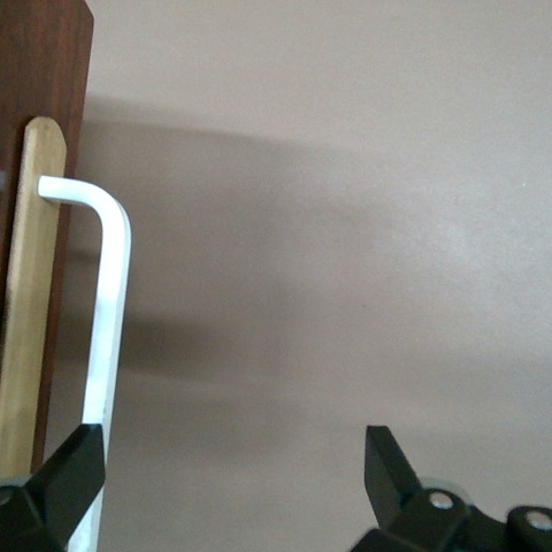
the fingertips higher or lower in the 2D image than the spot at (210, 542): Higher.
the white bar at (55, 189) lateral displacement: 0.060m left.
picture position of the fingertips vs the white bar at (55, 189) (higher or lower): Lower.
